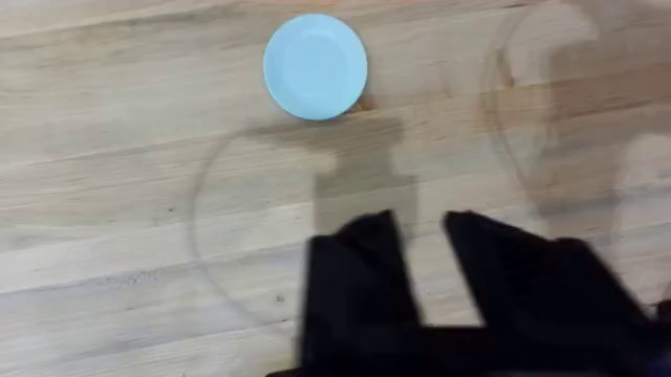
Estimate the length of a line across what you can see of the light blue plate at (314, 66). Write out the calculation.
Real span ≈ 11.6 cm
Edges: (263, 67), (368, 67)
Span in pixels = 368 - 263 = 105 px
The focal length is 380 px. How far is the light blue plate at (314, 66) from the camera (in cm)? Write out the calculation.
Distance from the camera = focal length · real span / span in pixels = 380 · 11.6 / 105 = 42.0 cm
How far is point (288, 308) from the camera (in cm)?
45.3
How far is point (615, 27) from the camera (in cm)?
44.3
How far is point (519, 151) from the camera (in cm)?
45.0
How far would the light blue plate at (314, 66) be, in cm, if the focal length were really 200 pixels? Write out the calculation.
Distance from the camera = focal length · real span / span in pixels = 200 · 11.6 / 105 = 22.1 cm
